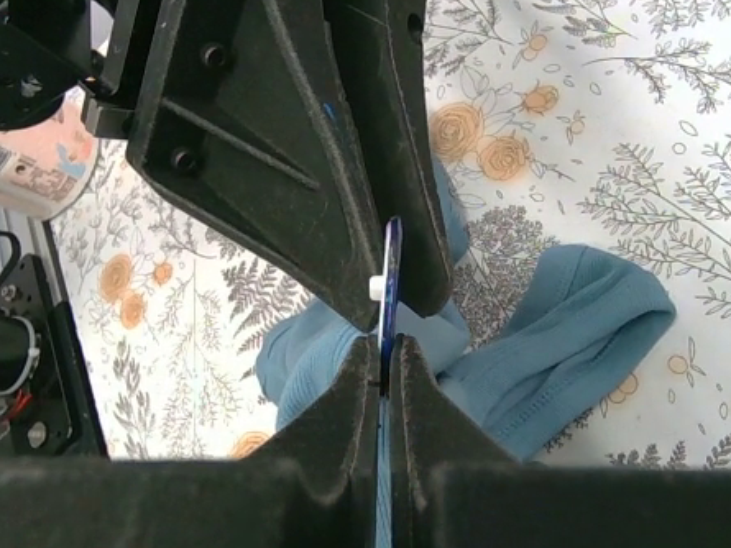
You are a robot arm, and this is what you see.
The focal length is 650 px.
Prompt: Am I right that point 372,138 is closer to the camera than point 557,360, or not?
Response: Yes

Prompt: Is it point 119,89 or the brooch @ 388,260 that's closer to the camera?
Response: brooch @ 388,260

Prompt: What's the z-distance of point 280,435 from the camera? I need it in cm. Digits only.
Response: 8.9

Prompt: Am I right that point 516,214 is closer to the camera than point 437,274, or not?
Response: No

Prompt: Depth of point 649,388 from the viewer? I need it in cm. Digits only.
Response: 29.1

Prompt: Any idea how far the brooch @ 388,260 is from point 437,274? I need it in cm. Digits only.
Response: 1.9

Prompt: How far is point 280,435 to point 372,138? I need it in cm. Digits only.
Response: 9.9

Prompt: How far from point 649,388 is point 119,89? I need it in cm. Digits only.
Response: 25.0

